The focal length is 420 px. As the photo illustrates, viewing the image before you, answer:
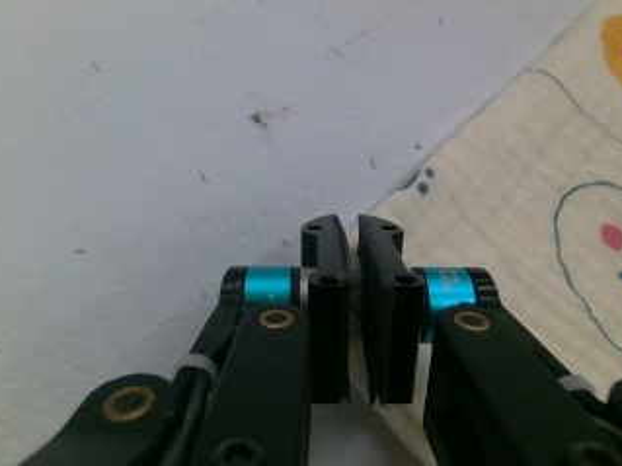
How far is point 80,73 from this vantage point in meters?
0.140

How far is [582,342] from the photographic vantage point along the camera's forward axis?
11.6 centimetres

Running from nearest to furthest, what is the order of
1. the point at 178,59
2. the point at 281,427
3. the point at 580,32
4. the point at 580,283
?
the point at 281,427, the point at 580,283, the point at 178,59, the point at 580,32

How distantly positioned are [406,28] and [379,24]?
11 mm

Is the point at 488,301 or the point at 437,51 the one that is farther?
the point at 437,51

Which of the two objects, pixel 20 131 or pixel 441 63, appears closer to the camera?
pixel 20 131

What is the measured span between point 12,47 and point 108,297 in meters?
0.099

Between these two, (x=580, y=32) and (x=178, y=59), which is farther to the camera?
(x=580, y=32)

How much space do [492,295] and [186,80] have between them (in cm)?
11.7

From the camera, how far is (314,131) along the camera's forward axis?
0.139 metres

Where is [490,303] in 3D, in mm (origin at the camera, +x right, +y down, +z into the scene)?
(34, 13, 80)

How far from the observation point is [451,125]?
145 millimetres

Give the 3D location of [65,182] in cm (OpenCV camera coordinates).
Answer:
(-7.2, -1.5, 12.3)

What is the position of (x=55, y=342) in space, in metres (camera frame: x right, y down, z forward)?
(-0.064, 0.027, 0.105)

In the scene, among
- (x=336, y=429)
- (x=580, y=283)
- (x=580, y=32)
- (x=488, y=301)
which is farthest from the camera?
(x=580, y=32)

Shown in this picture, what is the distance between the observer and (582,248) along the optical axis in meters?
0.130

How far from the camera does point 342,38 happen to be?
158 millimetres

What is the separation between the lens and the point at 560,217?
134mm

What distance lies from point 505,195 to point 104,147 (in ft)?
0.416

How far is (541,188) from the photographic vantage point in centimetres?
13.8

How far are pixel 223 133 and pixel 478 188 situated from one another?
8.3 cm

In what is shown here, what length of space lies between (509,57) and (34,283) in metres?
0.177

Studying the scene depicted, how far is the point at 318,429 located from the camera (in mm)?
102
